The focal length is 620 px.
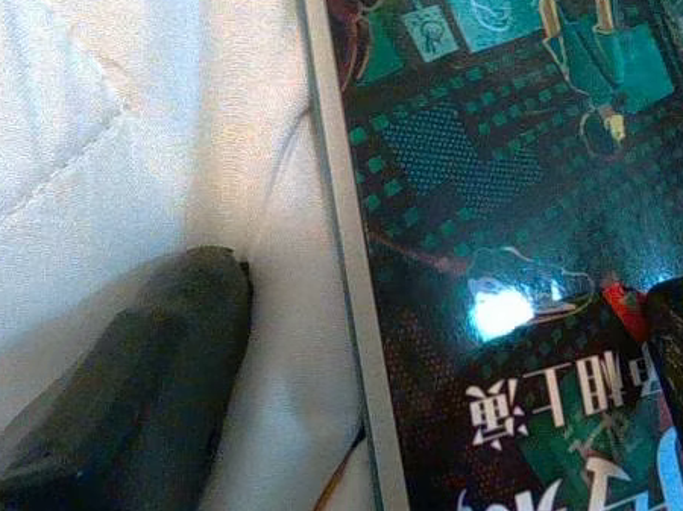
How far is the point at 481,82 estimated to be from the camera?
10.0 cm

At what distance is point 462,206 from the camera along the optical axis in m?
0.095

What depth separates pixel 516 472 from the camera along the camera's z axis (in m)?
0.091

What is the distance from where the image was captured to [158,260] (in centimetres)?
9.6

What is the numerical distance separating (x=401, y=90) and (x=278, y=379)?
4.8 cm

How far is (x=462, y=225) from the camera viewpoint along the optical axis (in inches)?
3.74

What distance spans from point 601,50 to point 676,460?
0.238 ft

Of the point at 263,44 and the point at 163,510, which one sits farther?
the point at 263,44

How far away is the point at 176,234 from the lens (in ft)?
0.318

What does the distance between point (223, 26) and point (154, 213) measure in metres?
0.031

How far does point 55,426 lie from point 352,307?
0.135 ft

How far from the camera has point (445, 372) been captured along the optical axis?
91mm

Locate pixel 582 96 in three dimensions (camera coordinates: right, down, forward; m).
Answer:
(0.042, -0.028, 0.105)

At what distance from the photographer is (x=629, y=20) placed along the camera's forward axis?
0.112 metres

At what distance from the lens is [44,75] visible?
0.312 feet

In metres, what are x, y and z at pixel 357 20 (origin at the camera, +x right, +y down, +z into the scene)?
(0.003, -0.037, 0.096)

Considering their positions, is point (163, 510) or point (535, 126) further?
point (535, 126)

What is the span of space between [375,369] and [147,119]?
0.050 meters

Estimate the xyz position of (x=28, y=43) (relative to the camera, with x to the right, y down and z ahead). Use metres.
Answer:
(-0.046, -0.032, 0.096)

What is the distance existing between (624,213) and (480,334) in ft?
0.118
